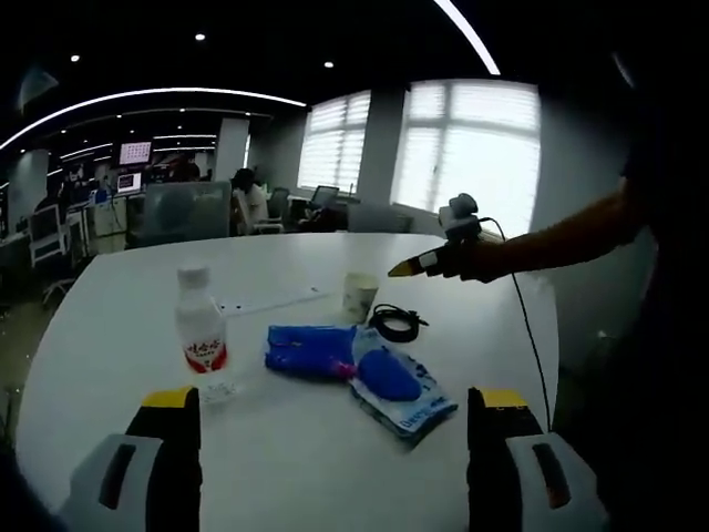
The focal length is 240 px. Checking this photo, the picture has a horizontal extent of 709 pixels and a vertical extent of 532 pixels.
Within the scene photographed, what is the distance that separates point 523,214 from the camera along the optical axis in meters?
1.62

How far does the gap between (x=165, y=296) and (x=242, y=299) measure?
0.673ft

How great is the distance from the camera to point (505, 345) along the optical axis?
1.354ft

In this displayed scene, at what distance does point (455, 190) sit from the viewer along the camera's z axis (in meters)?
2.12

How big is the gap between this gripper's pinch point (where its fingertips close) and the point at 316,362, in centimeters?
21.4

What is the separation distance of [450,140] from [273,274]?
2391mm

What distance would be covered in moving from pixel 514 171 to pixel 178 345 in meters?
2.45

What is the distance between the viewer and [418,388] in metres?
0.30

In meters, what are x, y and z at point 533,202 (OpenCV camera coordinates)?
(1.623, -0.653, 1.511)

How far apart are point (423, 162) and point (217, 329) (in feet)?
8.86

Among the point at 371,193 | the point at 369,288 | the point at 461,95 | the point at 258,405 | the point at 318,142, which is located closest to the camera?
the point at 258,405

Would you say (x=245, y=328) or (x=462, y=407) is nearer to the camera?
(x=462, y=407)

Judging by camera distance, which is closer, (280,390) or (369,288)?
(280,390)

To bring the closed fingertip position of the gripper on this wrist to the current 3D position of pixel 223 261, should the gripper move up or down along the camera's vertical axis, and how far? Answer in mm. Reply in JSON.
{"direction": "up", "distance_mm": 98}

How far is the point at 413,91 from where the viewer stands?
7.028ft

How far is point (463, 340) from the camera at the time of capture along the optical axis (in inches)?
16.59

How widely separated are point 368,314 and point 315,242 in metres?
0.48

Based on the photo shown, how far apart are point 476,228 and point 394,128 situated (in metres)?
2.79

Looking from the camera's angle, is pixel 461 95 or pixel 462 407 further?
pixel 461 95

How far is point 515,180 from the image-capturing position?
159.8cm

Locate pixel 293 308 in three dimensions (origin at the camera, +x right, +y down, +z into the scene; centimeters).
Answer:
(-11.4, 6.6, 46.7)

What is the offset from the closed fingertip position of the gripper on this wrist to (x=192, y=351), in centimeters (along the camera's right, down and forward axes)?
(-16.5, 3.0, 7.6)

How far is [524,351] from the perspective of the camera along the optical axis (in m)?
0.40

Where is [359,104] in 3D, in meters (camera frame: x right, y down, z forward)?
(0.155, -2.541, 2.794)

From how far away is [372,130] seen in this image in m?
2.72

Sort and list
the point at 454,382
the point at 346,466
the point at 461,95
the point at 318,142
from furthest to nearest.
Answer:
the point at 318,142 > the point at 461,95 > the point at 454,382 > the point at 346,466

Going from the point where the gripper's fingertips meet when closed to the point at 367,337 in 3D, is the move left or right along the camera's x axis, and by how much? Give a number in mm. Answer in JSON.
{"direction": "right", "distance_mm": 34}
